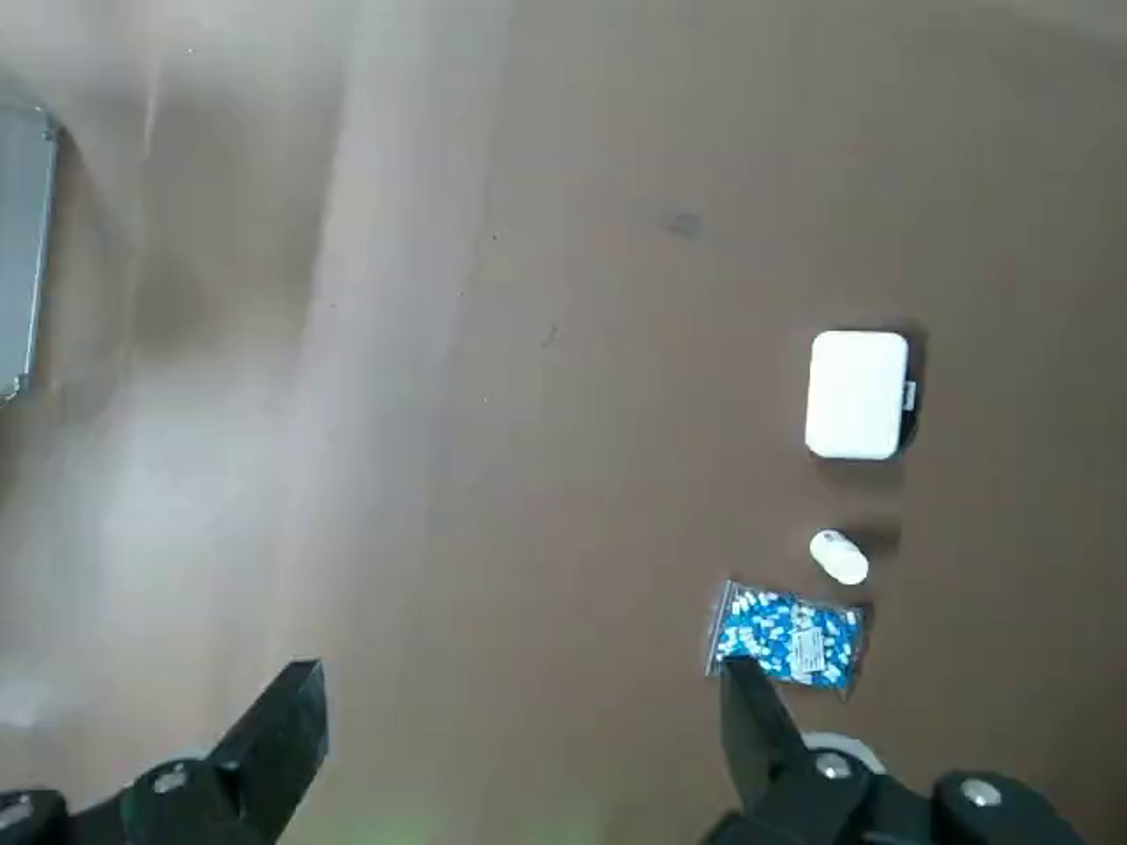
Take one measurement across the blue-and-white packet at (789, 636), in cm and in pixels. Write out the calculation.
True size ≈ 14.5 cm
Endpoints: (712, 626), (864, 646)
Size in the image = √((864 − 712)² + (646 − 626)²) = 153 px
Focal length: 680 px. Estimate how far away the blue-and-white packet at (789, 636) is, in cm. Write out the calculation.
Depth = focal length × true size / size in the image = 680 × 14.5 / 153 = 64.4 cm
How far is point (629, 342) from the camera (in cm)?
60.3
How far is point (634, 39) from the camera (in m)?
0.56
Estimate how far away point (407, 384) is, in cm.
61.1
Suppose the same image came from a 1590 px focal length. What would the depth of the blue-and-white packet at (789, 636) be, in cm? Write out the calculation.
Depth = focal length × true size / size in the image = 1590 × 14.5 / 153 = 150.7 cm
